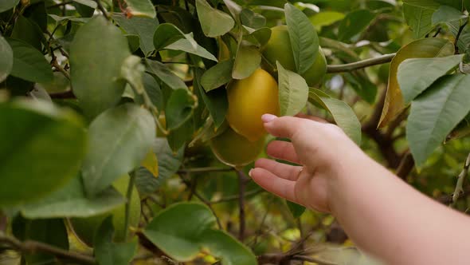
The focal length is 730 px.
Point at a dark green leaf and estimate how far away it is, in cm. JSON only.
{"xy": [98, 65], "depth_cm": 71.8}
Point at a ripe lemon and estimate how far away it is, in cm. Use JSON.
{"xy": [252, 104], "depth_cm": 89.0}
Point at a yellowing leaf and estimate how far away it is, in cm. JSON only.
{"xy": [401, 56], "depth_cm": 91.2}
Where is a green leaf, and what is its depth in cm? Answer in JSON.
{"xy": [73, 203], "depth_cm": 63.3}
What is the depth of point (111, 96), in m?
0.710
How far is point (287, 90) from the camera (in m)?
0.852
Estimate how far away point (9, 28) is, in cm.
91.6
